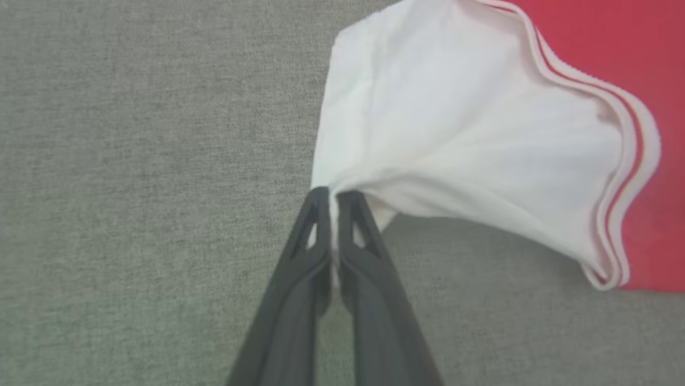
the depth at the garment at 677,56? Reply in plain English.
The depth of the garment at 677,56 is 19 centimeters.
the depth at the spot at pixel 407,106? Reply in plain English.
The depth of the spot at pixel 407,106 is 14 centimeters.
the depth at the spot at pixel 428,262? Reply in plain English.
The depth of the spot at pixel 428,262 is 14 centimeters.
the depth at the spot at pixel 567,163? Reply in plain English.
The depth of the spot at pixel 567,163 is 14 centimeters.
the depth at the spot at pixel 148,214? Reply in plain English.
The depth of the spot at pixel 148,214 is 14 centimeters.
